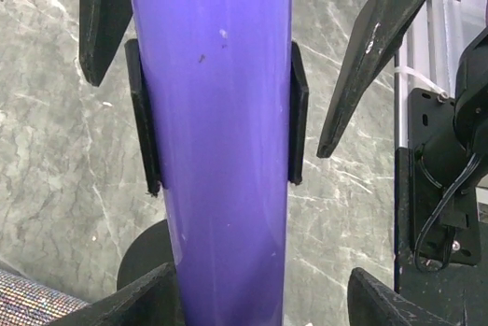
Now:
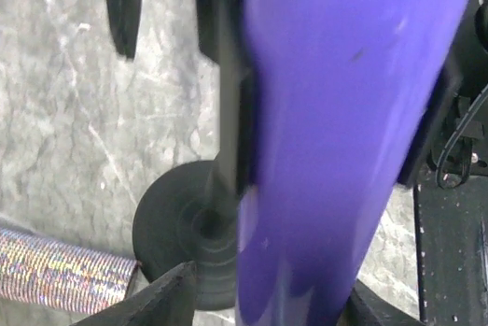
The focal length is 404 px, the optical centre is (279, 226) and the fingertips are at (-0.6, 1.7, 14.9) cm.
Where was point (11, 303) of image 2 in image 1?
out of view
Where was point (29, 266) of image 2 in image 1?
[4, 302]
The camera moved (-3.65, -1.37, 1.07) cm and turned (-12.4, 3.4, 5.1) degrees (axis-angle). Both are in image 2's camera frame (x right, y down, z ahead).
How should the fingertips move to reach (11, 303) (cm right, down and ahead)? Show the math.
In image 1: out of view, so can't triangulate
Depth ≈ 25.6 cm
Right of the camera ≈ -17.2 cm
Down from the camera ≈ 4.9 cm
From the fingertips = (right, down, depth) − fingertips = (-17.2, 4.9, 25.6) − (-0.6, 1.7, 14.9) = (-16.6, 3.2, 10.7) cm
Between the fingers? no
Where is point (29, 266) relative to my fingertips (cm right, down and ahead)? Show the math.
In image 1: (4, 302)
Lens distortion: small
Without the rotation = (4, 302) rotated by (12.4, -3.4, -5.1) degrees = (-21, 241)
Shift in x = -21 − 29 = -50 px
Pixels from centre = -21 − 279 = -300 px
Depth = (focal length × move right − pixels from centre × move ahead) / shift = (404 × (-3.65) − (-300) × 1.07) / (-50) = (-1474.6 − (-321)) / (-50) = -1153.6 / (-50) = 23.1 cm
Right of the camera ≈ -14.5 cm
Down from the camera ≈ 2.3 cm
From the fingertips = (right, down, depth) − fingertips = (-14.5, 2.3, 23.1) − (-0.6, 1.7, 14.9) = (-13.9, 0.6, 8.2) cm
Between the fingers? no
